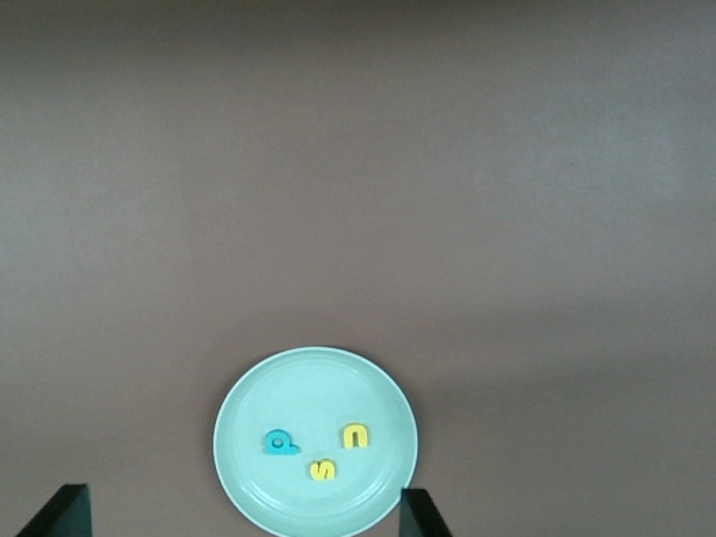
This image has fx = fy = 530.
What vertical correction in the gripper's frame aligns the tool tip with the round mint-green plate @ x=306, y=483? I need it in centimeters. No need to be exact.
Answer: 16 centimeters down
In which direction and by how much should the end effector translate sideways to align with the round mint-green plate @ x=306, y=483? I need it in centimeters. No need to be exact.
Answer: 4 centimeters right
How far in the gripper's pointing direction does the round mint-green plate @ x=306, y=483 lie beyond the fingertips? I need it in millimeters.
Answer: 353 millimeters
